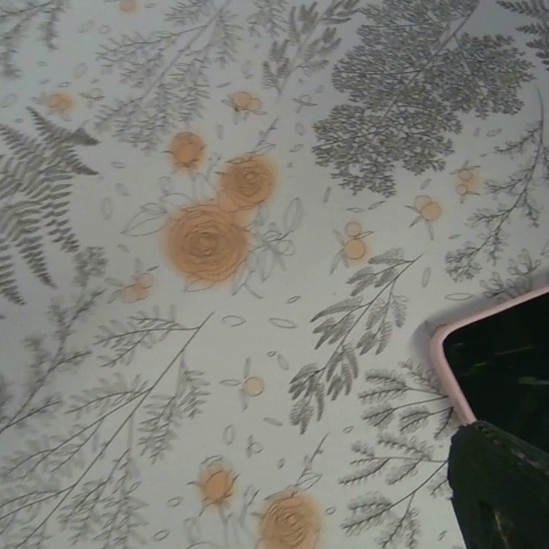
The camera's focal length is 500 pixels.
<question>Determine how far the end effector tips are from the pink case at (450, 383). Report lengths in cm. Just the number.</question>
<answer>18.1</answer>
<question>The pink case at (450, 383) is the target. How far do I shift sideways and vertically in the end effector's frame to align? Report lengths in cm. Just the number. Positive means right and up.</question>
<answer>[11.3, -7.5]</answer>
